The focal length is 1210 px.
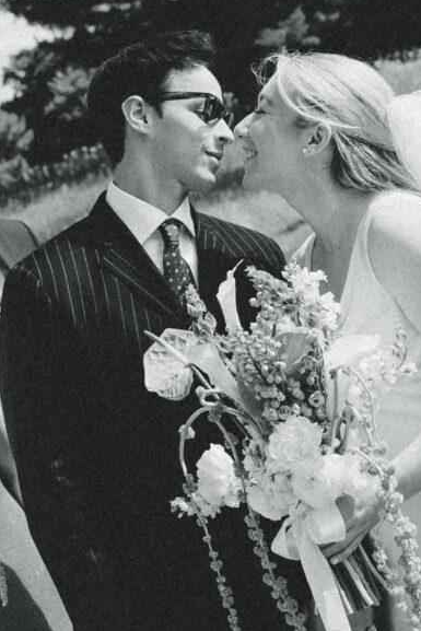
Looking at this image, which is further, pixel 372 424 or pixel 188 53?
pixel 188 53

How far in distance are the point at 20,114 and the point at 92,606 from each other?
3856 mm

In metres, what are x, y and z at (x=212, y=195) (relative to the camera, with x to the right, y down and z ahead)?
(0.01, -0.59, 5.93)

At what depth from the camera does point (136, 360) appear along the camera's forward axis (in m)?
3.27

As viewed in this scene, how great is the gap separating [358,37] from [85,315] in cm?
402

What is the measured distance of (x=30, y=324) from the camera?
330 cm

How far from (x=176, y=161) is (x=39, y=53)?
129 inches

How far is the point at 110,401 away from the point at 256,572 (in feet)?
2.00

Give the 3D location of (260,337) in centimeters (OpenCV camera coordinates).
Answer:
(11, 5, 274)

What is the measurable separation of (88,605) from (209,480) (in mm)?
695

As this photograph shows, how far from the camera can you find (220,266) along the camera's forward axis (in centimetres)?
357

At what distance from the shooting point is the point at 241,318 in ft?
11.7

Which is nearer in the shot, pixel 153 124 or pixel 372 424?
pixel 372 424

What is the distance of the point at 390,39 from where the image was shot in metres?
6.57

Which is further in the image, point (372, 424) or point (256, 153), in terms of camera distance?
point (256, 153)

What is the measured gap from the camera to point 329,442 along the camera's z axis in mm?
2851

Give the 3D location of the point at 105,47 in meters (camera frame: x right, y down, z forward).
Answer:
(-0.60, -1.53, 6.97)

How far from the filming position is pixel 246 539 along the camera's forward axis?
3310mm

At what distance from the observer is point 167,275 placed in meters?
3.43

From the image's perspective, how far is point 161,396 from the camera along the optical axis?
3186mm

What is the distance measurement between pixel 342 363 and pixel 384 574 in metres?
0.65
